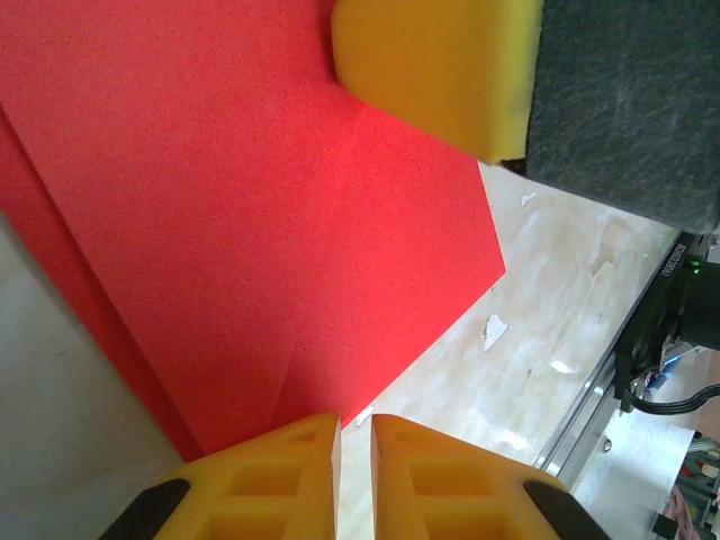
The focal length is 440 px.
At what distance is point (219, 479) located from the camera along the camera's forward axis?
65 mm

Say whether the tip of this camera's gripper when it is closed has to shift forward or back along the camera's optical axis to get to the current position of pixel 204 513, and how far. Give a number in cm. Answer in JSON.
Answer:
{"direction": "back", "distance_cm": 3.7}

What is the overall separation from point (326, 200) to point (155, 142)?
35 mm

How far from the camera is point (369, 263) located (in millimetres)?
102

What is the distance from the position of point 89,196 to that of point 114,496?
0.05m

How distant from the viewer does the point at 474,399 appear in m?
0.16

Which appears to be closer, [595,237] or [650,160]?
[650,160]

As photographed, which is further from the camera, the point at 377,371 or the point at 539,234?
the point at 539,234

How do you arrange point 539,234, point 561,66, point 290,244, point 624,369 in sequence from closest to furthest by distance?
1. point 561,66
2. point 290,244
3. point 539,234
4. point 624,369

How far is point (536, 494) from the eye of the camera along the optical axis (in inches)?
2.38

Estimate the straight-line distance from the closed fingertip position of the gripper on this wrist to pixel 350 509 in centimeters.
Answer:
4.0

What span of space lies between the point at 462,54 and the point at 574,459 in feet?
0.90

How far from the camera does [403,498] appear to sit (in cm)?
6.0

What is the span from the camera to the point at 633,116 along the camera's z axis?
6.0 centimetres

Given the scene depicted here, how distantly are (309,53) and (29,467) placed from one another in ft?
0.26

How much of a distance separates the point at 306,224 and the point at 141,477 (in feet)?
0.18

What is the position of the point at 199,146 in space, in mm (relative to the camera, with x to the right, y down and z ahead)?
(-24, -20, 70)

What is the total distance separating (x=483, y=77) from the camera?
0.199ft

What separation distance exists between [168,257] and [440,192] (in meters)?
0.07

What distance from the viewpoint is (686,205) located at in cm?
6.6

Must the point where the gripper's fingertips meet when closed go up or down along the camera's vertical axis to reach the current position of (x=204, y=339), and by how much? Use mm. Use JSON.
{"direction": "up", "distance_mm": 23}

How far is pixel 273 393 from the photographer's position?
91 mm

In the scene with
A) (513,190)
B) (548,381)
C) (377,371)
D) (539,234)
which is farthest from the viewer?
(548,381)

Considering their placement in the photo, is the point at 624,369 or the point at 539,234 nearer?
the point at 539,234

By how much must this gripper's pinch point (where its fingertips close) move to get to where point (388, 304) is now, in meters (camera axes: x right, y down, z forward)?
(0.008, -0.027, 0.017)

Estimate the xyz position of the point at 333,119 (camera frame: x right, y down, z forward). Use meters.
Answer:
(-0.004, -0.030, 0.086)

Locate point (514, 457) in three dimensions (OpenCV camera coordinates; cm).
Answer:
(7.3, 8.3, 19.8)
